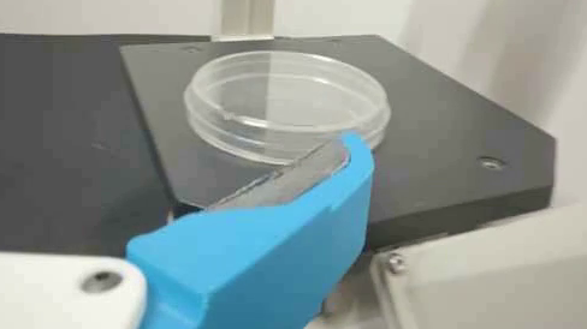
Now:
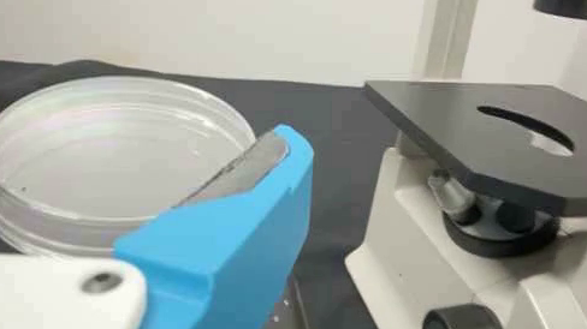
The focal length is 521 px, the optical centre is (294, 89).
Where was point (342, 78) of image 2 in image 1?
[197, 25]
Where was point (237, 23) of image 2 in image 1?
out of view
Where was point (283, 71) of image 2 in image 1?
[126, 21]
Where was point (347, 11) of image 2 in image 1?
out of view
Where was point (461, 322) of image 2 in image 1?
out of view
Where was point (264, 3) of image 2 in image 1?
out of view
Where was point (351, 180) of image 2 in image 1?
hidden
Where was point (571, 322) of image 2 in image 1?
out of view
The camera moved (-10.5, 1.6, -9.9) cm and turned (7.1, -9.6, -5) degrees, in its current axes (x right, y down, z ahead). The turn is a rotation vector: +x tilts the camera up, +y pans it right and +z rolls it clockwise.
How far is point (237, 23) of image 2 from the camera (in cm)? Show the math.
Same point in image 1: out of view, so can't triangulate
Depth ≈ 102.9 cm
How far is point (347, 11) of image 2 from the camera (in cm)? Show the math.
Same point in image 1: out of view, so can't triangulate
Depth ≈ 102.0 cm
